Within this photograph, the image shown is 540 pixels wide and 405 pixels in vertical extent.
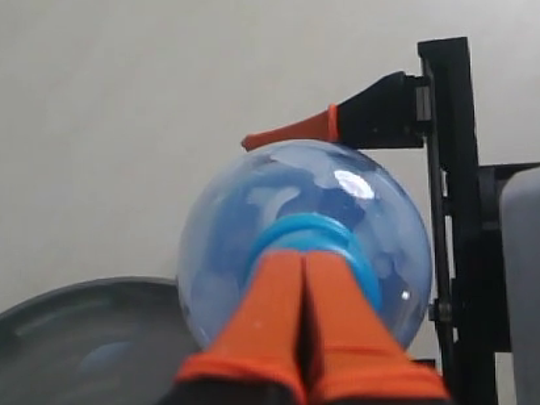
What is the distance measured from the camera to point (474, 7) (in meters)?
0.441

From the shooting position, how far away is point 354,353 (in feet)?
0.281

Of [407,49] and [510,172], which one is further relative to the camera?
[407,49]

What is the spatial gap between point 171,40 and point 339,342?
14.19 inches

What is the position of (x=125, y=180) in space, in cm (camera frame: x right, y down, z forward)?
(-8.6, -1.3, 39.2)

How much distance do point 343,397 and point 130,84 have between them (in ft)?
1.177

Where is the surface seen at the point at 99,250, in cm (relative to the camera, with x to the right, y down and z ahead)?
(-9.7, 2.7, 38.0)

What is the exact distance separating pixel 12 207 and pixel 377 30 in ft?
0.838

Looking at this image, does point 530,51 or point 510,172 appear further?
point 530,51

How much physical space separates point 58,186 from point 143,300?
8.6 centimetres

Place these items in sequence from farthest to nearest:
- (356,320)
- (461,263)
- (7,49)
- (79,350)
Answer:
(7,49) > (79,350) > (461,263) > (356,320)

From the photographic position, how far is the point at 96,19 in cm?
41.8

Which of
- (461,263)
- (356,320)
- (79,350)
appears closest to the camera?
(356,320)

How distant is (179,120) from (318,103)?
90 millimetres

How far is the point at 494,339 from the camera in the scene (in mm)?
220

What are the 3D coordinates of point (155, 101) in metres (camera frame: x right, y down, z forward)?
(-0.072, -0.063, 0.406)

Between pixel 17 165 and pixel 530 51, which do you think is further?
pixel 530 51

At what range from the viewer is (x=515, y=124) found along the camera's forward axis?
1.376ft

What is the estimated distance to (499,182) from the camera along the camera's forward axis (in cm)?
22.1

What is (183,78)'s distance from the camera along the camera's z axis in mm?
412

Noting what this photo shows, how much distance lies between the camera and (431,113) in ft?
0.748

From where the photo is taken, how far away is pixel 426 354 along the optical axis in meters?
0.373

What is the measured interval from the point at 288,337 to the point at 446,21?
0.394 meters
